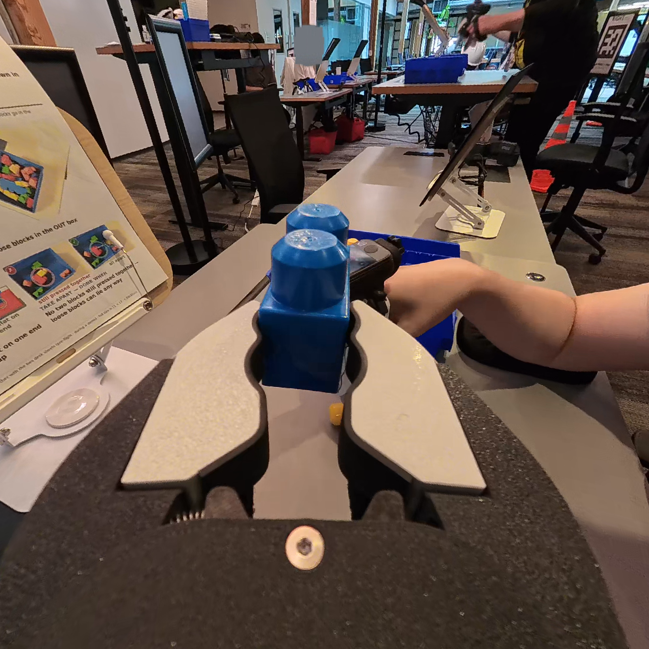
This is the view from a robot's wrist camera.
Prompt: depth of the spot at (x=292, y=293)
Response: ~4.1 inches

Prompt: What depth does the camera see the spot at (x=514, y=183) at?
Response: ~50.2 inches

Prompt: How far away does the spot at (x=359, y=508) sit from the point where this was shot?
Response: ~13.2 inches

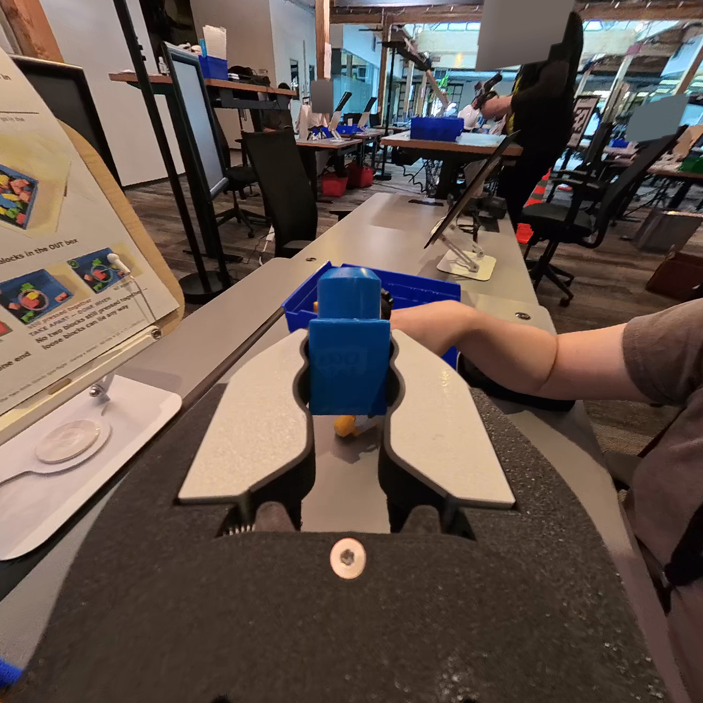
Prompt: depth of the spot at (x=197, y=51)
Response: ~69.1 inches

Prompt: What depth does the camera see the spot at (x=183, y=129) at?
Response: ~80.5 inches

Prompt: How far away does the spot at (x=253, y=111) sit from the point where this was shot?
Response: ~103.0 inches

